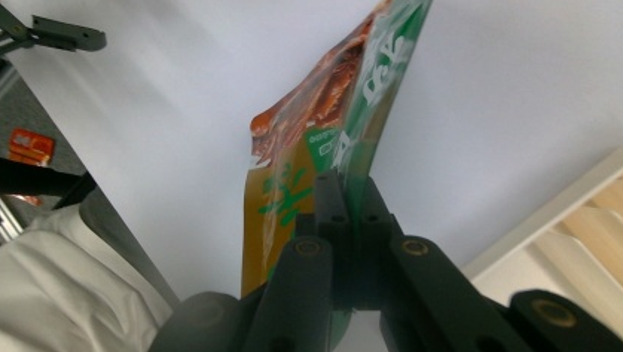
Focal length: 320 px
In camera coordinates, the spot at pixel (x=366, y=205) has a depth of 4 inches.
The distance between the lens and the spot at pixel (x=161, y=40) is 12 inches.
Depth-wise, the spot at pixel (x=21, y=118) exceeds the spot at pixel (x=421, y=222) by 35 inches.
